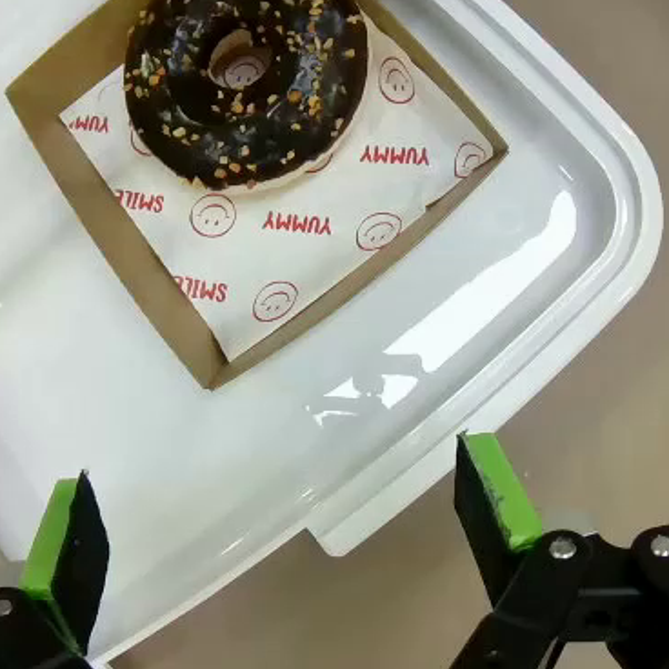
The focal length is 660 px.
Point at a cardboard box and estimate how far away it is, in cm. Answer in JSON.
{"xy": [91, 49], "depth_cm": 24.9}
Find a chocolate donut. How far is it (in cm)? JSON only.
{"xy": [248, 46], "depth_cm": 23.5}
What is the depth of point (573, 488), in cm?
22.0
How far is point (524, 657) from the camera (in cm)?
6.8
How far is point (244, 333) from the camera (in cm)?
24.4
